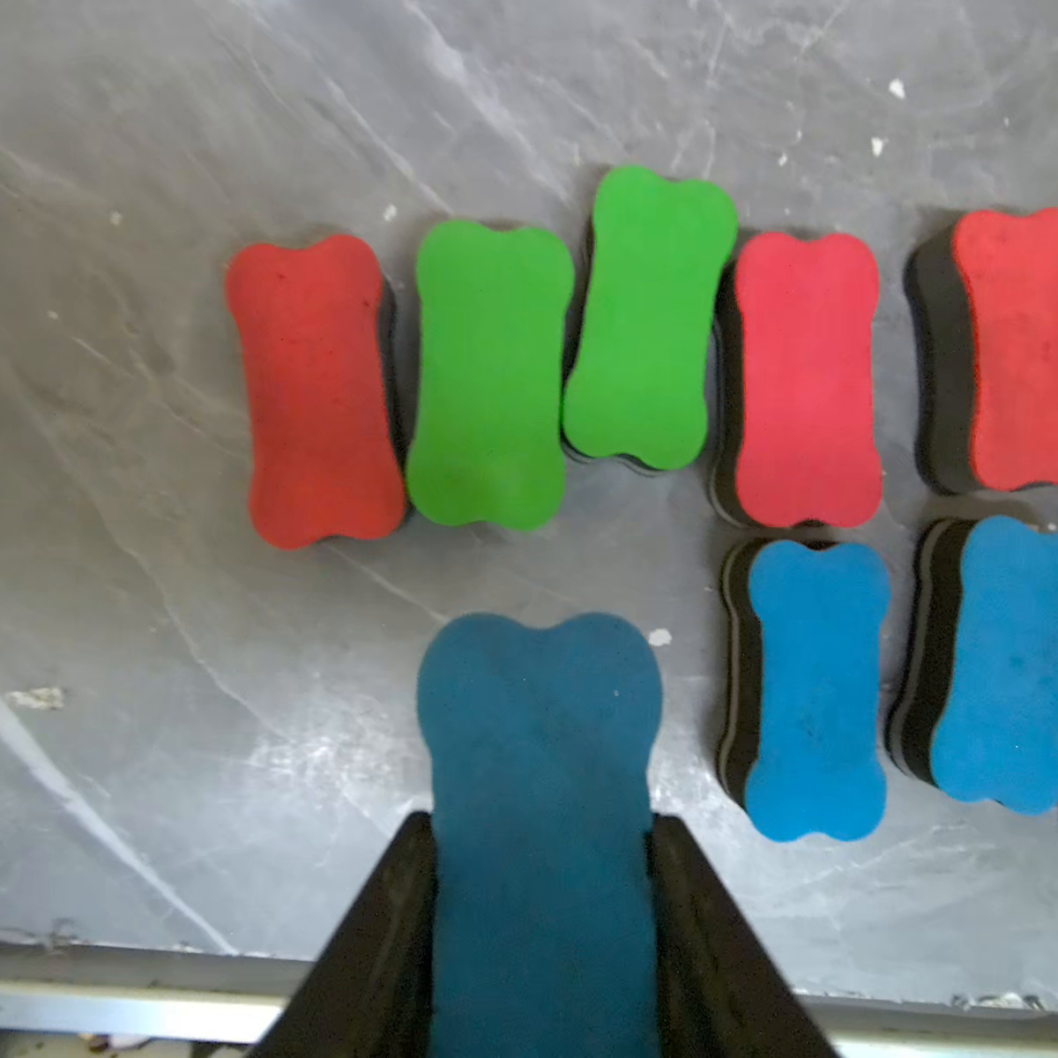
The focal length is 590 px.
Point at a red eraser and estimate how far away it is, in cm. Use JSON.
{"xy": [316, 393], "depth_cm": 14.5}
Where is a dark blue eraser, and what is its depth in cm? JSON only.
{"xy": [540, 714], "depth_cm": 9.4}
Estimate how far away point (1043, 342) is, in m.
0.16
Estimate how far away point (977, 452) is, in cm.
15.5
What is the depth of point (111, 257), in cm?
16.4
